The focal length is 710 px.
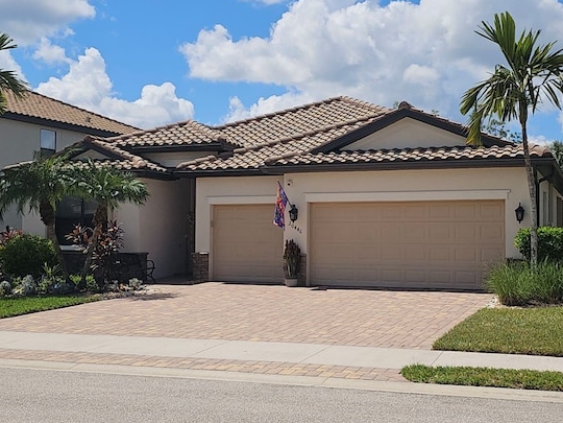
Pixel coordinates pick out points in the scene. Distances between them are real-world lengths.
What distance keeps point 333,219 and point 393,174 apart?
7.04ft

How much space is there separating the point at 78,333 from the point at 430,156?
33.3ft

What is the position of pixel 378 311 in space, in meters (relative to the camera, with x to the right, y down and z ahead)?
(1.95, 2.00, 14.10)

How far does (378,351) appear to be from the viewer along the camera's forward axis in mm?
10015

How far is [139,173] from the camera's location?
2123 cm

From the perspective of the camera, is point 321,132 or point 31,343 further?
point 321,132

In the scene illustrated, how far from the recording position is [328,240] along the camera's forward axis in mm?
19717

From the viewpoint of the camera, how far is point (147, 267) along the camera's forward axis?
2141cm

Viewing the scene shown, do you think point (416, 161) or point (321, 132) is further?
point (321, 132)

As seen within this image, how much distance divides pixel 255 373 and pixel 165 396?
4.88ft

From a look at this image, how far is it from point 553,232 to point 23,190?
12.7 m

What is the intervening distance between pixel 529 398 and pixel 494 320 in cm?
490

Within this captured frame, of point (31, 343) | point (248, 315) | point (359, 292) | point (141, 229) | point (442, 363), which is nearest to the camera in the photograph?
point (442, 363)

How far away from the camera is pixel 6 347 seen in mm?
10753

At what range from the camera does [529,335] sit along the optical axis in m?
10.6

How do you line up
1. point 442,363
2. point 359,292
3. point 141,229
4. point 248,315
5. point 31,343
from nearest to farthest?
point 442,363 < point 31,343 < point 248,315 < point 359,292 < point 141,229

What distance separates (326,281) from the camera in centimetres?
1973

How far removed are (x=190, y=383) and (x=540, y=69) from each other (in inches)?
423

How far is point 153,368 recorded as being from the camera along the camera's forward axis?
916 centimetres

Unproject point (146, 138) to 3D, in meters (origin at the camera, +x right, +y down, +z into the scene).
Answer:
(-4.59, -2.48, 24.07)

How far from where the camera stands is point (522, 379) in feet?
26.3

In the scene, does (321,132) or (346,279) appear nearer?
(346,279)

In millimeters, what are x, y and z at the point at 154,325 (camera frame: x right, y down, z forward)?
(-2277, 2043, 12744)
